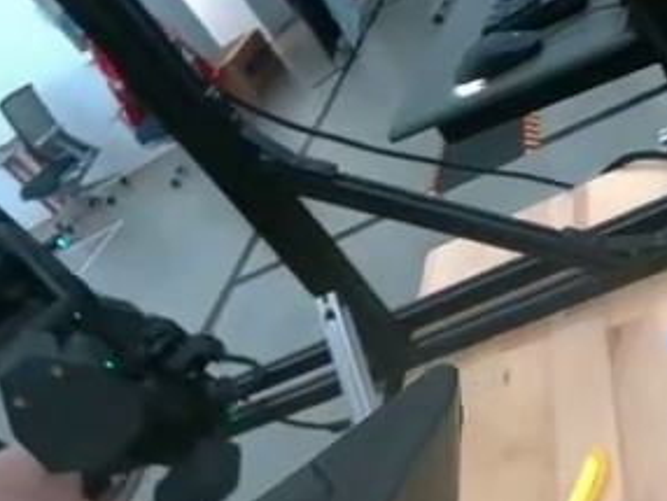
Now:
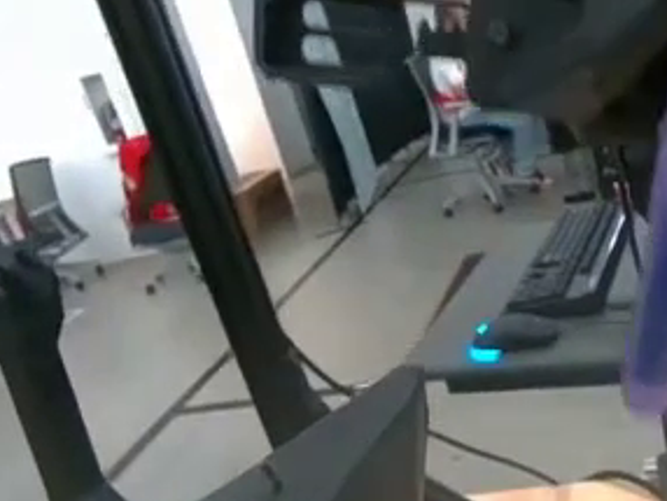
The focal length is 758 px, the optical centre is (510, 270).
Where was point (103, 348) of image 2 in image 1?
[148, 251]
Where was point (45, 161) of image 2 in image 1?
[29, 88]
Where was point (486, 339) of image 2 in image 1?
[466, 70]
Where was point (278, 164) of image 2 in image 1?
[256, 24]
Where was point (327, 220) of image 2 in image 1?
[322, 66]
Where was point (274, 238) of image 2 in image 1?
[275, 100]
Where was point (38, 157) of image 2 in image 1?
[21, 86]
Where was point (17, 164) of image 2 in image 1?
[5, 99]
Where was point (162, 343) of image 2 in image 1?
[200, 227]
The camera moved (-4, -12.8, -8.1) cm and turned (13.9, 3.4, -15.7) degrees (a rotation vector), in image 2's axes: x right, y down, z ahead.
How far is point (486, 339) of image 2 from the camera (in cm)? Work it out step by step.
Same point in image 1: (466, 70)
Lens distortion: small
Without the rotation = (466, 70) rotated by (-13.9, -3.4, 15.7) degrees = (453, 246)
Disparity in y = 246 - 339 = -93 px
Pixels from centre = 246 - 270 = -24 px
Depth = (focal length · move down - pixels from centre · move ahead) / disparity = (758 · (-12.8) - (-24) · (-8.1)) / (-93) = (-9702.4 - 194.4) / (-93) = -9896.8 / (-93) = 106.4 cm
